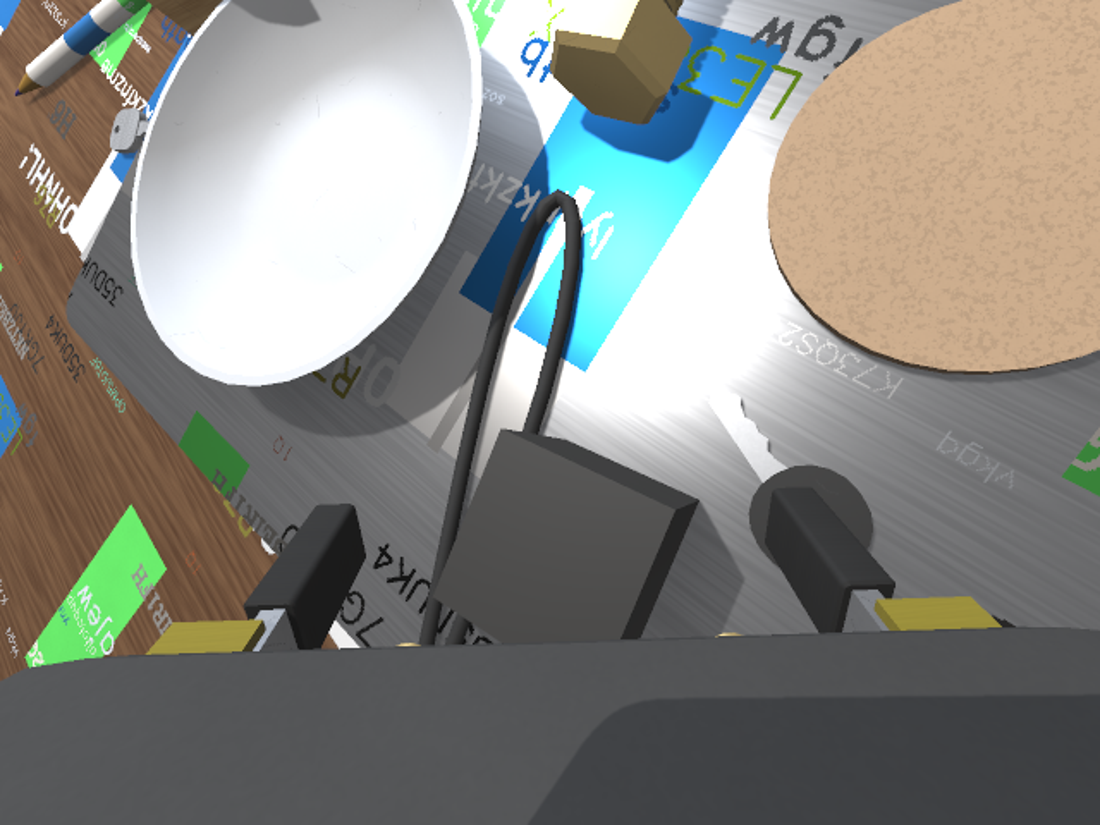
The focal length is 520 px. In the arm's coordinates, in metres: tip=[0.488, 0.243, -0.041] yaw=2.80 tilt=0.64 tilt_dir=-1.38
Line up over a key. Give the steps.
Key: at (788, 476)
Where the gripper would land if lowered straight down: (603, 514)
Offset right in the picture ~ 0.047 m
Offset up in the picture ~ 0.009 m
Picture right, in the arm's axes = (cos(yaw), sin(yaw)) = (cos(2.80), sin(2.80)) = (-0.942, 0.335)
Picture up, in the arm's axes = (-sin(yaw), cos(yaw)) = (-0.335, -0.942)
Move = offset right * picture right + offset up * picture up = 0.047 * (-0.942, 0.335) + 0.009 * (-0.335, -0.942) = (-0.047, 0.007) m
New position = tip + move = (0.488, 0.243) + (-0.047, 0.007) = (0.441, 0.250) m
Distance to move = sqrt((-0.047)**2 + 0.007**2) = 0.048 m
Lined up already (within 0.02 m)? 0.048 >= 0.02, so no
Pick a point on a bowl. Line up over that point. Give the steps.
Bowl: at (303, 177)
Where the gripper would land if lowered straight down: (603, 514)
Offset right in the picture ~ -0.107 m
Offset up in the picture ~ 0.125 m
Picture right, in the arm's axes = (cos(yaw), sin(yaw)) = (cos(2.80), sin(2.80)) = (-0.942, 0.335)
Picture up, in the arm's axes = (-sin(yaw), cos(yaw)) = (-0.335, -0.942)
Move = offset right * picture right + offset up * picture up = -0.107 * (-0.942, 0.335) + 0.125 * (-0.335, -0.942) = (0.059, -0.154) m
New position = tip + move = (0.488, 0.243) + (0.059, -0.154) = (0.547, 0.089) m
Distance to move = sqrt(0.059**2 + (-0.154)**2) = 0.165 m
Lined up already (within 0.02 m)? 0.165 >= 0.02, so no
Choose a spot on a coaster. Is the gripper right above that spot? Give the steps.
Coaster: at (953, 189)
Where the gripper would land if lowered straight down: (603, 514)
Offset right in the picture ~ 0.086 m
Offset up in the picture ~ 0.070 m
Picture right, in the arm's axes = (cos(yaw), sin(yaw)) = (cos(2.80), sin(2.80)) = (-0.942, 0.335)
Picture up, in the arm's axes = (-sin(yaw), cos(yaw)) = (-0.335, -0.942)
Move = offset right * picture right + offset up * picture up = 0.086 * (-0.942, 0.335) + 0.070 * (-0.335, -0.942) = (-0.104, -0.037) m
New position = tip + move = (0.488, 0.243) + (-0.104, -0.037) = (0.384, 0.206) m
Distance to move = sqrt((-0.104)**2 + (-0.037)**2) = 0.110 m
Lined up (within 0.02 m)? 0.110 >= 0.02, so no
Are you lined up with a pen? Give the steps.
Pen: at (78, 42)
Where the gripper would land if lowered straight down: (603, 514)
Offset right in the picture ~ -0.262 m
Offset up in the picture ~ 0.240 m
Picture right, in the arm's axes = (cos(yaw), sin(yaw)) = (cos(2.80), sin(2.80)) = (-0.942, 0.335)
Picture up, in the arm's axes = (-sin(yaw), cos(yaw)) = (-0.335, -0.942)
Move = offset right * picture right + offset up * picture up = -0.262 * (-0.942, 0.335) + 0.240 * (-0.335, -0.942) = (0.166, -0.314) m
New position = tip + move = (0.488, 0.243) + (0.166, -0.314) = (0.654, -0.071) m
Distance to move = sqrt(0.166**2 + (-0.314)**2) = 0.355 m
Lined up (within 0.02 m)? 0.355 >= 0.02, so no
